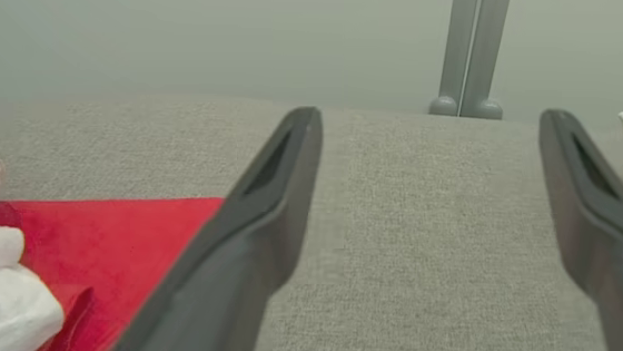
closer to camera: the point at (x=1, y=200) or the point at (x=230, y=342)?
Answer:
Should be the point at (x=230, y=342).
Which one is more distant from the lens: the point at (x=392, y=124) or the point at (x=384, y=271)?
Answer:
the point at (x=392, y=124)
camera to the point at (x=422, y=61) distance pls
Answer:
72.9 cm from the camera.
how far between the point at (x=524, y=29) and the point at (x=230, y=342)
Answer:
It's about 70.9 cm.
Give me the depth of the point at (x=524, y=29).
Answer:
The depth is 68.1 cm.
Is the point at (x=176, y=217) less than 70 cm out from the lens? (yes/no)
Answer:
yes
